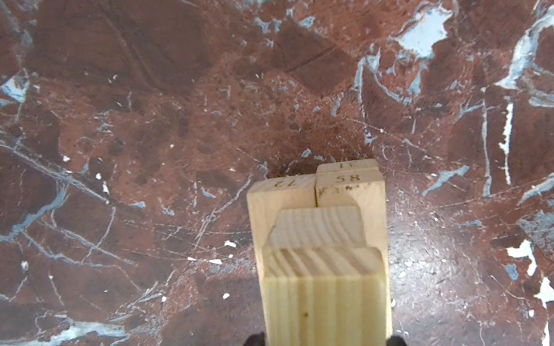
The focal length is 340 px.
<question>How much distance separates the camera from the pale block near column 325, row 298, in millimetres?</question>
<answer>78 mm</answer>
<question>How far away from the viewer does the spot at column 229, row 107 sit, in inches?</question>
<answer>5.8 in</answer>
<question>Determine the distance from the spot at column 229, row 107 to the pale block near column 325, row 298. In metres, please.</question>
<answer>0.092 m</answer>
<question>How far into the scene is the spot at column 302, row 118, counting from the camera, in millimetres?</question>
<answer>142 mm</answer>
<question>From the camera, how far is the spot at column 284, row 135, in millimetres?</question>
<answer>146 mm</answer>
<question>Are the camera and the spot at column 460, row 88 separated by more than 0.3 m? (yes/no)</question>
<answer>no</answer>
